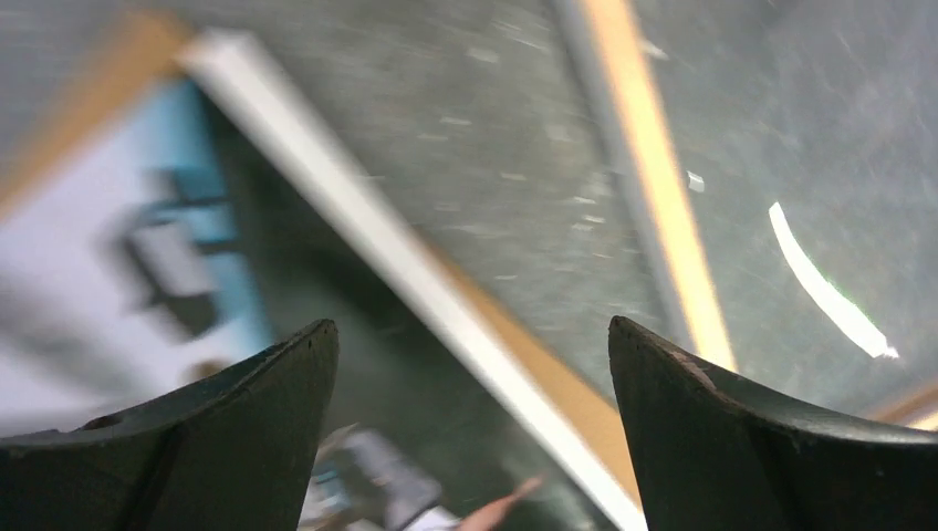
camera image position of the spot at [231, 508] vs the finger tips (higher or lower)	lower
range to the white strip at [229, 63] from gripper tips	12.0 centimeters
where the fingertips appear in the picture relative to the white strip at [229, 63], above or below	below
